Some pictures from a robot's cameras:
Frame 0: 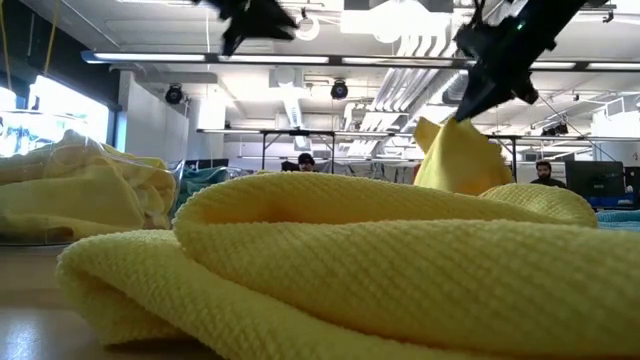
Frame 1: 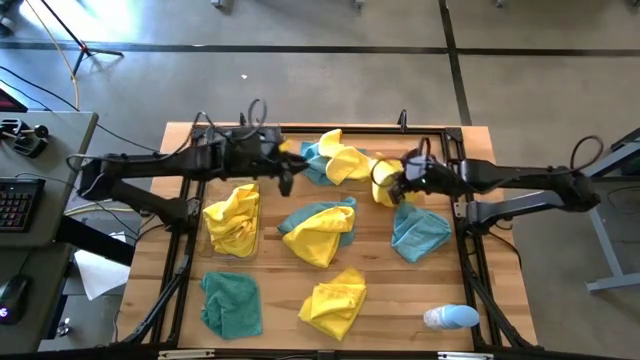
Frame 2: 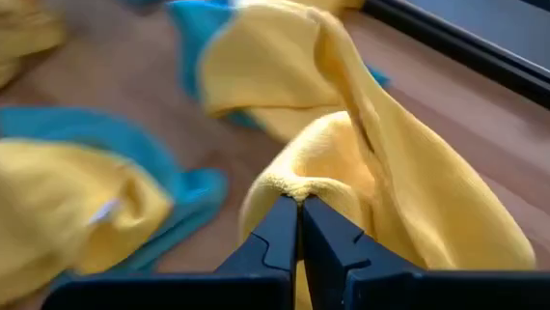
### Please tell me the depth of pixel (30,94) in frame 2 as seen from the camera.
14.9in

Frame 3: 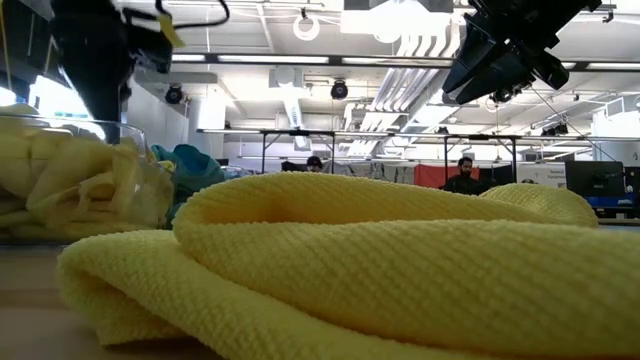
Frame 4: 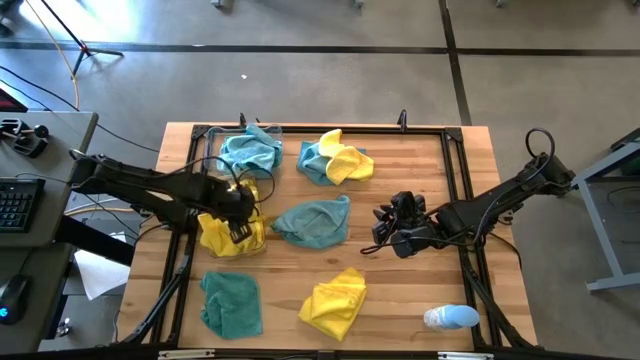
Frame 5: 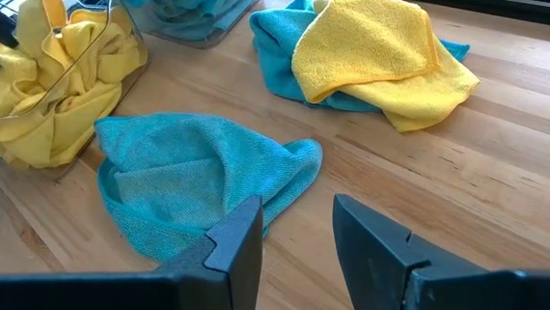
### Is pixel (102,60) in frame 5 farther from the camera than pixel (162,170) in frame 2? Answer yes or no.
yes

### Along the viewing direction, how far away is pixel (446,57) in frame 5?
12.6in

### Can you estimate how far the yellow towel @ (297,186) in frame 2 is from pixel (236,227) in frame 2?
7.7in

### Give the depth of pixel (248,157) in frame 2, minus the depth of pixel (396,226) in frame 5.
9.2in

